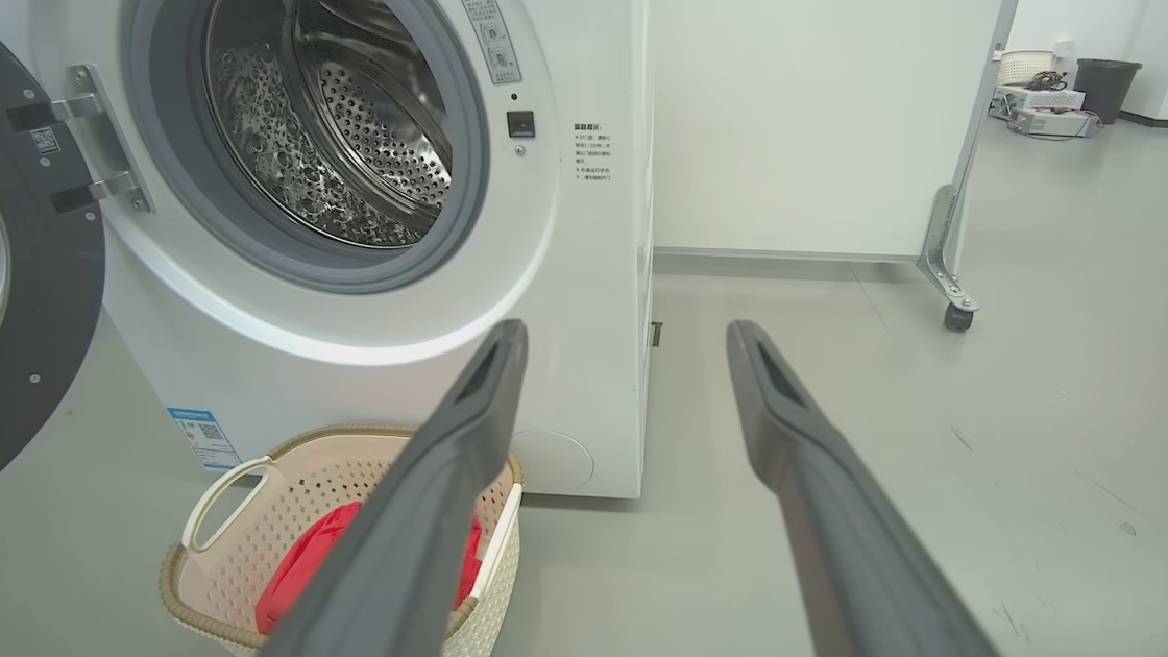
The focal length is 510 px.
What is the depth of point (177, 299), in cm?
53.9
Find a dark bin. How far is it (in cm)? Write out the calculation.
Pixel: (1102, 86)
Endpoints: (1078, 73), (1126, 96)
Size in the image = sqrt((1126 - 1078)**2 + (96 - 73)**2) = 53 px
True size ~ 26.5 cm
Depth = focal length * true size / size in the image = 510 * 26.5 / 53 = 255.0 cm
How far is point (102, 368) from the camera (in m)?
0.980
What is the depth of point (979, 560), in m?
0.568
